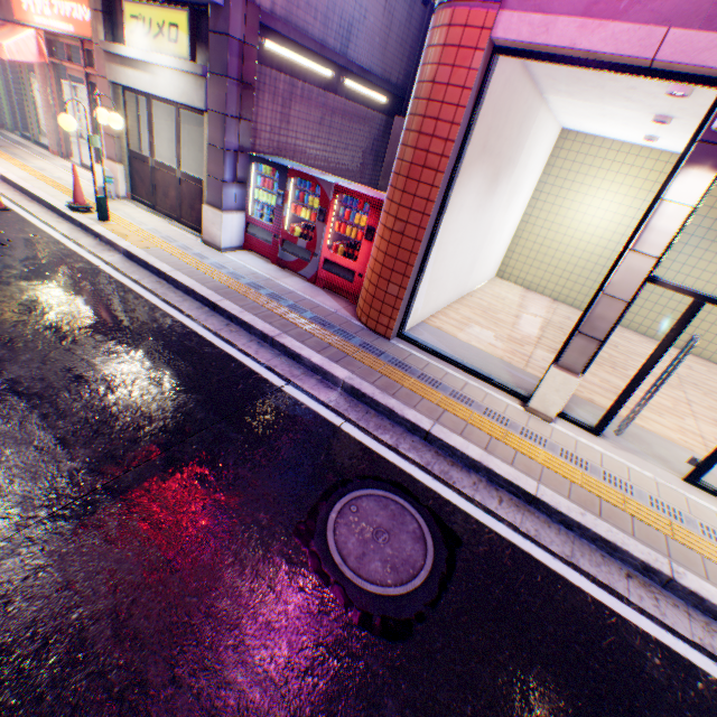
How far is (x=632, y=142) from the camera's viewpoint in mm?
9031

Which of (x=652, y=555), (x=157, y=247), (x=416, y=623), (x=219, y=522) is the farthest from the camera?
(x=157, y=247)

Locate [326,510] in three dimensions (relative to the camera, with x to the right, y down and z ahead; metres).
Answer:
(-0.31, 1.49, 3.53)

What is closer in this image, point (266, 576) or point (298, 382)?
point (266, 576)

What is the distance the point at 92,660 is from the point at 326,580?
158 centimetres

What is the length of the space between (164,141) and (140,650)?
11.7m

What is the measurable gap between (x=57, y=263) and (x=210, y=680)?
7.04m

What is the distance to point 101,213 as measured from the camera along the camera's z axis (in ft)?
25.8

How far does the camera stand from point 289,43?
7293 millimetres

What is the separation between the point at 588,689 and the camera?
2768mm

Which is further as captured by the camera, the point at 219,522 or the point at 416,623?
the point at 219,522

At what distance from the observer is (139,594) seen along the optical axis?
2.60 metres

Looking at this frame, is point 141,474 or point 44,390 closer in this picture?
point 141,474

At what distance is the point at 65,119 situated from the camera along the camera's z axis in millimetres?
6625

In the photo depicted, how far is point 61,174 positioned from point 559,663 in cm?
1479

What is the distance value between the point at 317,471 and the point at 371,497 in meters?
0.64

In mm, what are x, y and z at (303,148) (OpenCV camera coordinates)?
(-1375, -5209, 8891)

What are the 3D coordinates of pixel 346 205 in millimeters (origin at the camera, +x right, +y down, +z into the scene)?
(-225, -2929, 6867)

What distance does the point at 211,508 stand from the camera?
10.7 ft

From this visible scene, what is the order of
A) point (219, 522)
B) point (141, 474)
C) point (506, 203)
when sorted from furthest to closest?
point (506, 203) > point (141, 474) > point (219, 522)

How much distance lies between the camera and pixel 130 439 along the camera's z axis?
144 inches

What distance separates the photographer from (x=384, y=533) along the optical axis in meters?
3.46

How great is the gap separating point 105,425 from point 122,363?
44.2 inches
